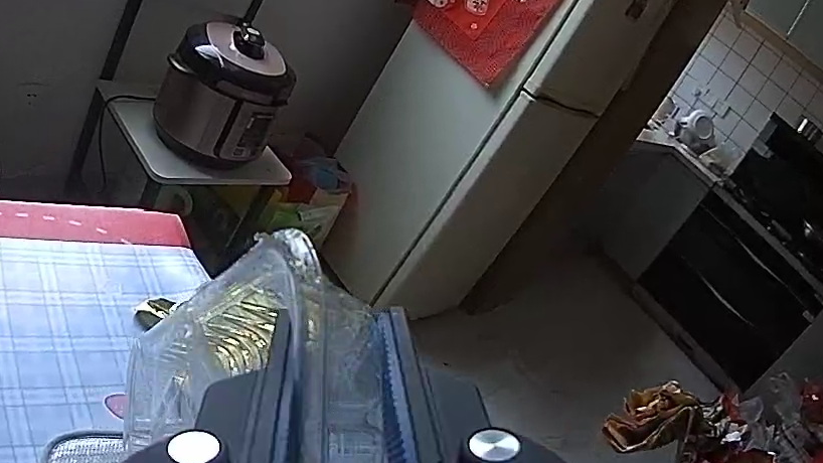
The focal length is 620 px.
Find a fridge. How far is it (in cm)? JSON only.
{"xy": [446, 157], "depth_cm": 168.1}
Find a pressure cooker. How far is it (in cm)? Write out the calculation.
Location: (227, 85)
Endpoints: (190, 158), (253, 26)
Size in pixels = sqrt((253 - 190)**2 + (158 - 26)**2) = 146 px
Physical size ~ 31.5 cm
Depth = focal length * physical size / size in pixels = 620 * 31.5 / 146 = 133.8 cm
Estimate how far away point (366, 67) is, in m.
2.005
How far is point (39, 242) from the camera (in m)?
0.538
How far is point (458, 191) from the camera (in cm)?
165.2
